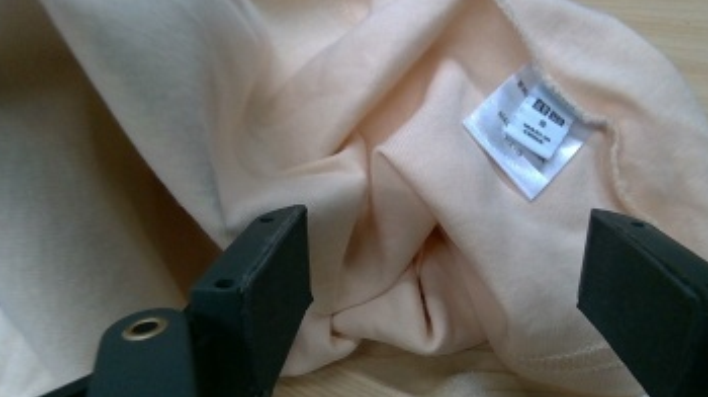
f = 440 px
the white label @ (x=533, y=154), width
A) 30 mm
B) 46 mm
A)
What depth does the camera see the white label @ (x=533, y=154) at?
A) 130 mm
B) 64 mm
A)
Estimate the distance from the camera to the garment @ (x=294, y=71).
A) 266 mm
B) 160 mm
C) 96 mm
B)
